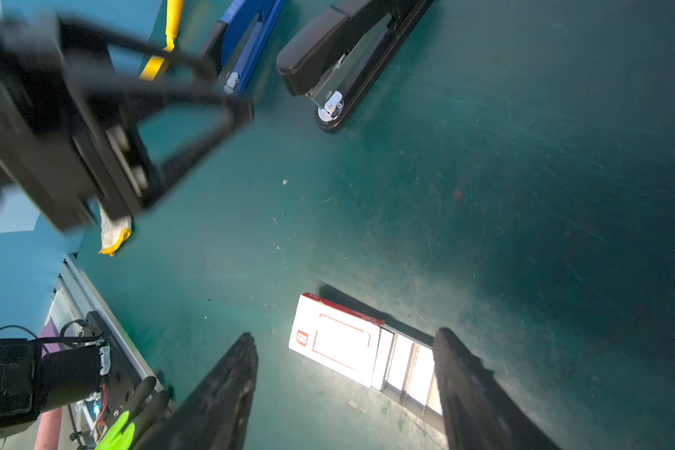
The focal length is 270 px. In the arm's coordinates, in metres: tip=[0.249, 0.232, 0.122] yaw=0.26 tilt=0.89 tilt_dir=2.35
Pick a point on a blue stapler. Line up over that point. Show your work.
Blue stapler: at (259, 1)
Spot straight below the gripper: (419, 309)
Offset right in the picture ≈ -0.156 m
Offset up in the picture ≈ 0.317 m
Picture right, in the arm's axes = (cos(yaw), sin(yaw)) = (cos(0.26), sin(0.26)) = (0.966, 0.257)
Picture up, in the arm's axes = (-sin(yaw), cos(yaw)) = (-0.257, 0.966)
Move = offset right × picture right + offset up × picture up = -0.156 × (0.966, 0.257) + 0.317 × (-0.257, 0.966) = (-0.232, 0.266) m
New position = tip + move = (0.249, 0.232) + (-0.232, 0.266) = (0.017, 0.498) m
Distance to move = √((-0.232)² + 0.266²) = 0.353 m
Lined up before the move (within 0.02 m)? 0.353 ≥ 0.02, so no
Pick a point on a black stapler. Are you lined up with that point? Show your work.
Black stapler: at (333, 59)
Spot straight below the gripper: (419, 309)
Offset right in the picture ≈ -0.039 m
Offset up in the picture ≈ 0.174 m
Picture right, in the arm's axes = (cos(yaw), sin(yaw)) = (cos(0.26), sin(0.26)) = (0.966, 0.257)
Picture up, in the arm's axes = (-sin(yaw), cos(yaw)) = (-0.257, 0.966)
Move = offset right × picture right + offset up × picture up = -0.039 × (0.966, 0.257) + 0.174 × (-0.257, 0.966) = (-0.082, 0.158) m
New position = tip + move = (0.249, 0.232) + (-0.082, 0.158) = (0.167, 0.390) m
Distance to move = √((-0.082)² + 0.158²) = 0.178 m
Lined up (within 0.02 m)? 0.178 ≥ 0.02, so no
